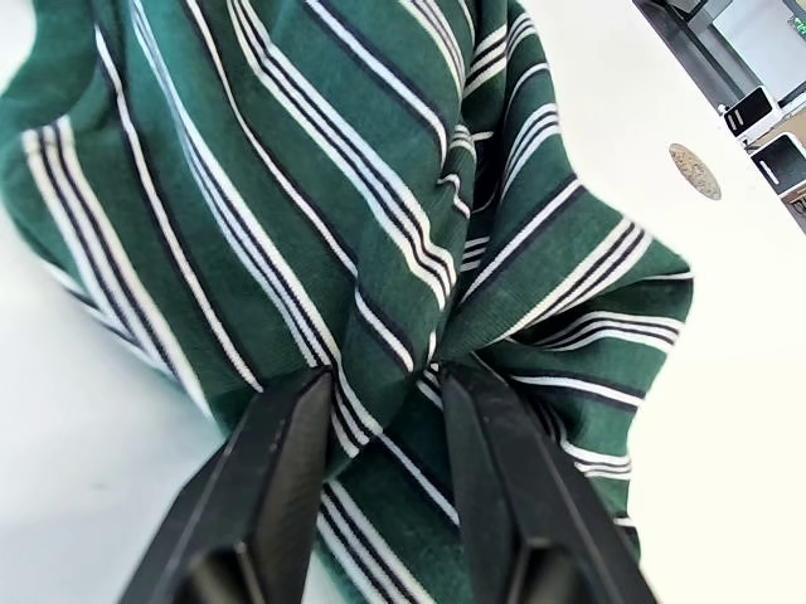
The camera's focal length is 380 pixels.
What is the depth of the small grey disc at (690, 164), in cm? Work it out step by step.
Physical size ≈ 5.3 cm
Edges: (672, 143), (719, 199)
Size in pixels = √((719 − 672)² + (199 − 143)²) = 73 px
Distance = focal length × physical size / size in pixels = 380 × 5.3 / 73 = 27.6 cm
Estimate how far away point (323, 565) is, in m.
0.085
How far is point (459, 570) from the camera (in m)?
0.085
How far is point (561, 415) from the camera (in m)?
0.098
